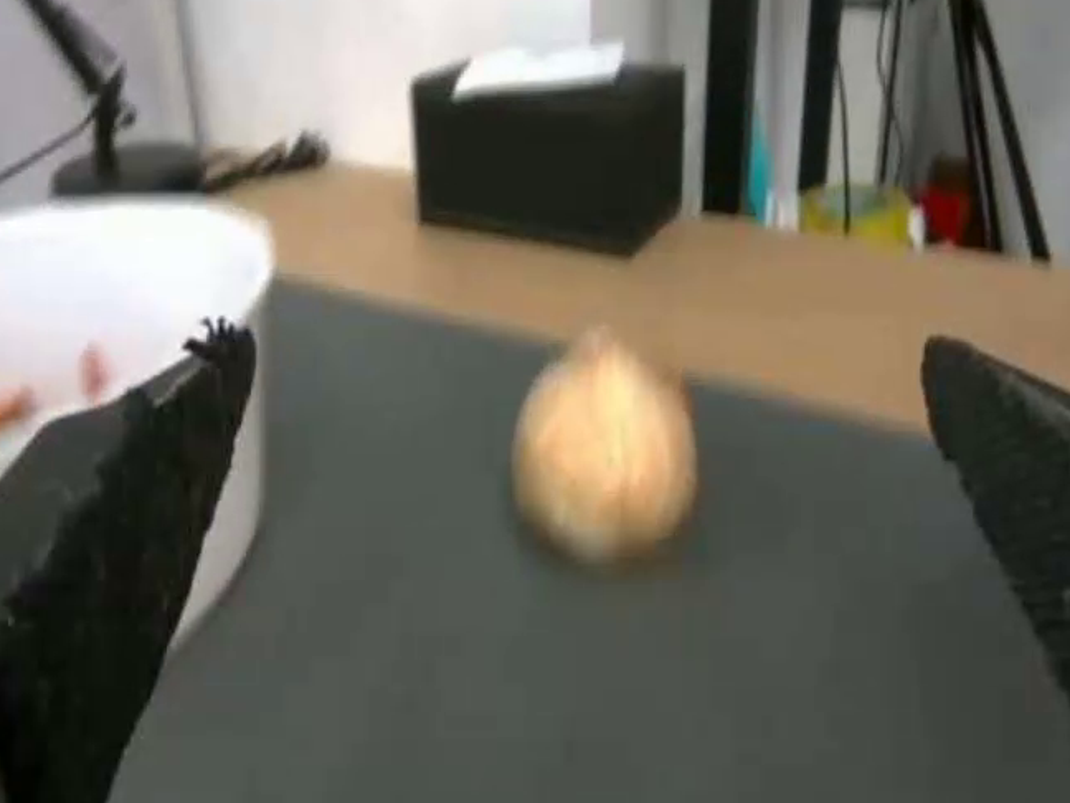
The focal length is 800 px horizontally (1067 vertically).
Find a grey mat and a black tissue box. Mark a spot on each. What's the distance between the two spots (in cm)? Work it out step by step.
Grey mat: at (555, 734), depth ≈ 26.5 cm
Black tissue box: at (550, 154), depth ≈ 61.0 cm
Gap across the image ≈ 21.0 cm
Depth gap = 61.0 - 26.5 = 34.5 cm
Distance = sqrt(gap across the image^2 + depth gap^2) = sqrt(21.0^2 + 34.5^2) = 40.4 cm
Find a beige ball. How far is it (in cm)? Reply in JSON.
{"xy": [605, 451], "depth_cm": 31.4}
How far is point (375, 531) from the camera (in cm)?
35.5
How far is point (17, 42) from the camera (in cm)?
96.2
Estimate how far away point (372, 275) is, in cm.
60.7
